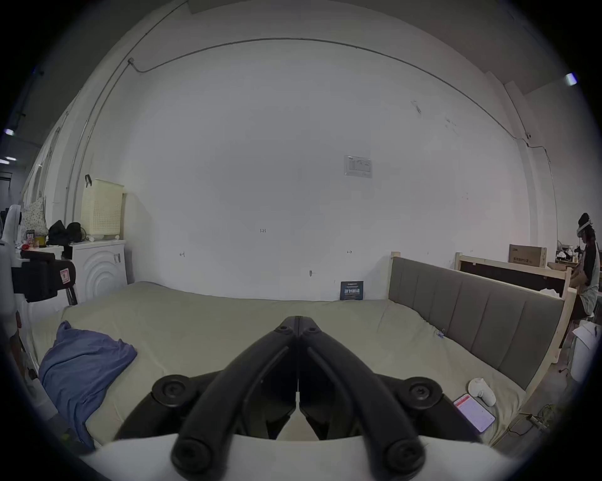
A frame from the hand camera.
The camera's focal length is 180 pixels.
Farther one, point (209,321) or point (387,136)?
point (387,136)

Estimate the real-world distance between point (209,321) and point (214,259). Answer in cm. A rough figure will do. Leave out the unit.
52

depth of point (216,127)
Answer in cm. A rough figure will do. Leave out the unit.
113

Depth reading at point (415,176)? Answer in cm. A rough figure will do. Leave out the unit.
122

Check whether the distance from the camera to point (214,259) is below 300 cm.
Yes

